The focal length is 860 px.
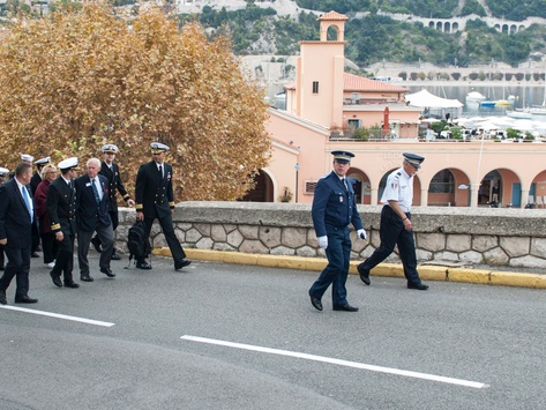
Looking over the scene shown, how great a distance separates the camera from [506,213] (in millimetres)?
10935

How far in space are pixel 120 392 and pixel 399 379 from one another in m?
2.20

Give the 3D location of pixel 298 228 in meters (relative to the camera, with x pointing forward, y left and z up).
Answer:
(12.20, -0.35, -0.33)

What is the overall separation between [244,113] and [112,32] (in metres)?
6.45

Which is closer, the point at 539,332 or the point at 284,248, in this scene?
the point at 539,332

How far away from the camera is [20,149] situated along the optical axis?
22.6 meters

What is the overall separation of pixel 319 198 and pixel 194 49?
1543cm

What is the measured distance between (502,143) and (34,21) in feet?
141

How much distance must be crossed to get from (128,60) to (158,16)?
3.36 meters

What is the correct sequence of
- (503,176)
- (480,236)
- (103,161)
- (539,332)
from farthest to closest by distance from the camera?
(503,176) > (103,161) > (480,236) > (539,332)

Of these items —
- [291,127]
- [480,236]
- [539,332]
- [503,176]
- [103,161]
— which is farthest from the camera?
[503,176]

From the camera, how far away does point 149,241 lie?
1271cm

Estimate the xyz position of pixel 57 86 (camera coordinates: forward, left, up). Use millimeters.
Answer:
(21238, 5384, 2968)

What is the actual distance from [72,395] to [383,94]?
7295 cm

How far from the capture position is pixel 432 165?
205 ft

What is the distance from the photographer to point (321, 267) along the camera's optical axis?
1161 cm

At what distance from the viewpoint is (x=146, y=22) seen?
943 inches

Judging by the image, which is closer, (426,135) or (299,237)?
(299,237)

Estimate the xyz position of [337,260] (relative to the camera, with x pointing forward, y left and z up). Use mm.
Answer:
(9187, -682, -590)

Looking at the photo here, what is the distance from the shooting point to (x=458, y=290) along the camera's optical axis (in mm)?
10152

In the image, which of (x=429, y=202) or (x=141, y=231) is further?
(x=429, y=202)

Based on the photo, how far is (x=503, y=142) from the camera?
61.6 meters

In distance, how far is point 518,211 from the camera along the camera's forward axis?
433 inches
